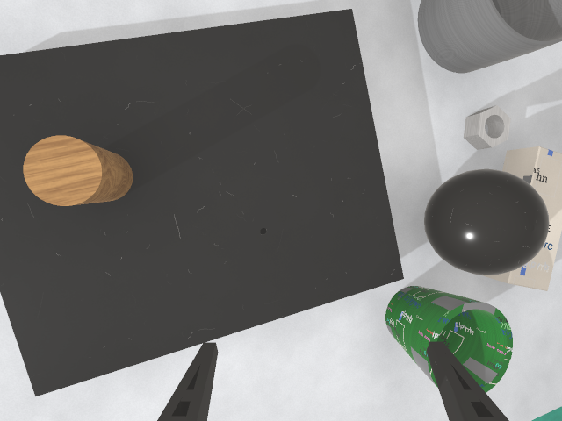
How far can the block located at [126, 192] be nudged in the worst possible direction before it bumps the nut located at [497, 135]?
8.2 centimeters
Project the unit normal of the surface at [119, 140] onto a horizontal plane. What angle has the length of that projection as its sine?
0 degrees
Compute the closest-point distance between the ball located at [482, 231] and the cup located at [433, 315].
1.6 centimeters
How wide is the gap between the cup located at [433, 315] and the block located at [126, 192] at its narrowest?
1.7 centimeters
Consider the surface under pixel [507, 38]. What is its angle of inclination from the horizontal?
88 degrees
